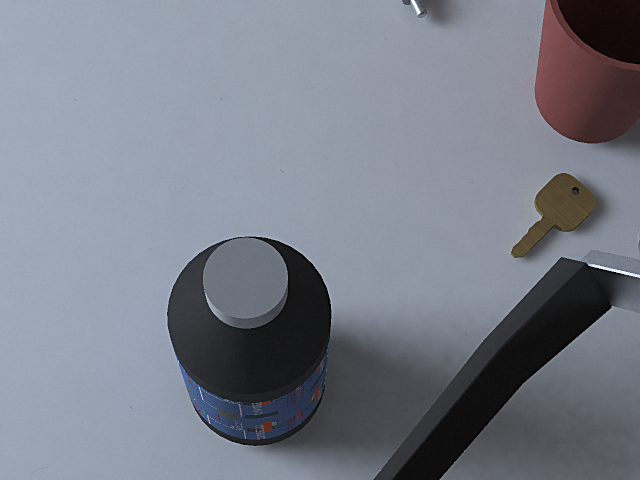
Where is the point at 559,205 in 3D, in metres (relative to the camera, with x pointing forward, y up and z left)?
(0.637, 0.016, -0.114)

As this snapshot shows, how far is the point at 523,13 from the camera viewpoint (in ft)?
2.21

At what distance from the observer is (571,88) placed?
597mm

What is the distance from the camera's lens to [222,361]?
49.3cm

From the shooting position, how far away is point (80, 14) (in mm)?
670

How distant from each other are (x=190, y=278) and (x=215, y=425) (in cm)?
10.0

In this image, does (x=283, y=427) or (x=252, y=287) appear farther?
(x=283, y=427)

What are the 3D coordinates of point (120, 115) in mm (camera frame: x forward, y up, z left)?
(652, 61, 98)

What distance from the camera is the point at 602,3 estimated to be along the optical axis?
632 mm

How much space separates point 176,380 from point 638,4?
27.8 cm

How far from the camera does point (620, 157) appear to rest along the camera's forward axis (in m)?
0.65

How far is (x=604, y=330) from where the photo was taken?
0.62m

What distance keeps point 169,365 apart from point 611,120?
0.23 metres

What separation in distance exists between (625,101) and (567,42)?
47 millimetres

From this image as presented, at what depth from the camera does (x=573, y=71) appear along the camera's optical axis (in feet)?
1.90

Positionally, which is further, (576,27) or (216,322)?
(576,27)

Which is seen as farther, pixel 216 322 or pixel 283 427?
pixel 283 427

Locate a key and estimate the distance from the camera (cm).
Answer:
[557,210], 63.6 cm
